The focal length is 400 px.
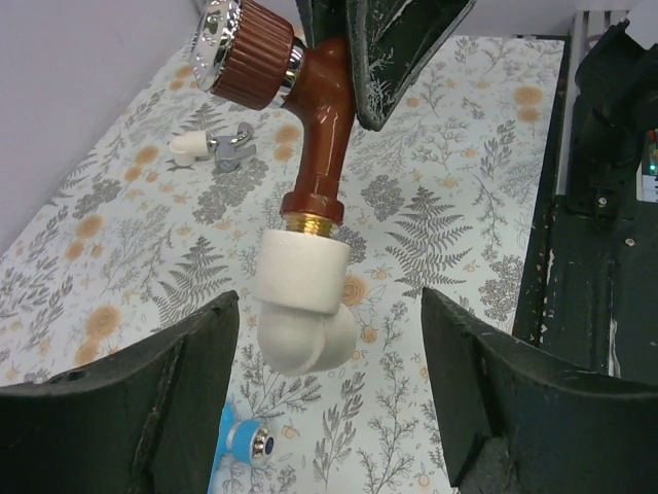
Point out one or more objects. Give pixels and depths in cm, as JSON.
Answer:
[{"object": "white pipe fitting", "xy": [300, 309], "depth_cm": 14.9}, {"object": "white-silver faucet", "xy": [216, 148], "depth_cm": 59.9}, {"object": "blue faucet", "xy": [241, 443], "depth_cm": 36.4}]

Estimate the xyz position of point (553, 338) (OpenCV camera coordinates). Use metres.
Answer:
(0.216, 0.089, 0.396)

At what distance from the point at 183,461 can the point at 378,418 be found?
0.326 m

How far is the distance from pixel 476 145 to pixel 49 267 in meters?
0.620

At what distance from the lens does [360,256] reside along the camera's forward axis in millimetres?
485

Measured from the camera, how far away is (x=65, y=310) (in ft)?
1.720

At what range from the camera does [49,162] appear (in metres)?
0.643

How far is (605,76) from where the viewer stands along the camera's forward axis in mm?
394

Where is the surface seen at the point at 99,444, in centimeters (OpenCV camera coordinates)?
(-3.6, 3.0, 6.1)

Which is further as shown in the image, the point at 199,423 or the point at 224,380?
the point at 224,380

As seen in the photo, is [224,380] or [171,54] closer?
[224,380]

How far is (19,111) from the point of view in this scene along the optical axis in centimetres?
58.8

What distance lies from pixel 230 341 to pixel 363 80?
115 mm

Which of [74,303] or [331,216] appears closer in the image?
[331,216]

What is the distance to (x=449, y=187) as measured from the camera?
514 mm

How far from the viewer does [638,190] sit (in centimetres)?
45.9

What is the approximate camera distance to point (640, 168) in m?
0.474

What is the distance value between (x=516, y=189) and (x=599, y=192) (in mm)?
88
